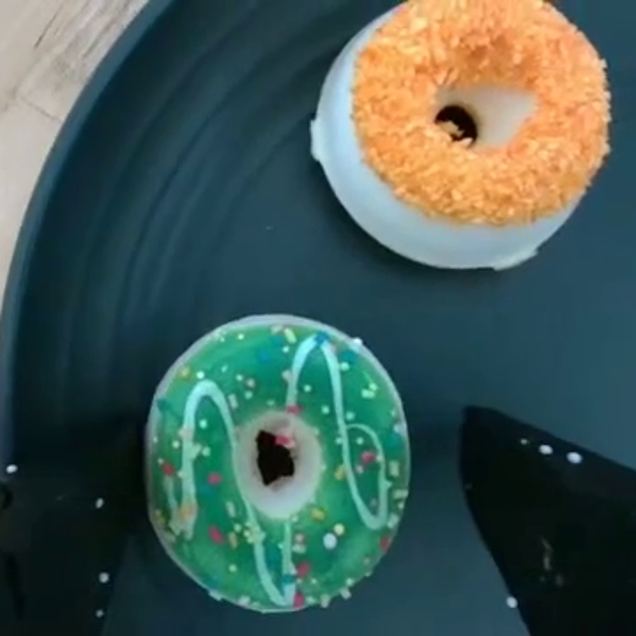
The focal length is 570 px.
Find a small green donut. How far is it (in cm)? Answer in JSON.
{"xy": [274, 463], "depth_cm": 9.8}
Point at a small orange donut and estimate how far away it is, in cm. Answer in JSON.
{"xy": [461, 129], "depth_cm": 10.0}
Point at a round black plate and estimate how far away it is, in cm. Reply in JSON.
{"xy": [113, 211], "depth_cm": 10.1}
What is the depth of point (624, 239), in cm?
11.1
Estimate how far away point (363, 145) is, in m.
0.095
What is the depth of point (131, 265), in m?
0.102
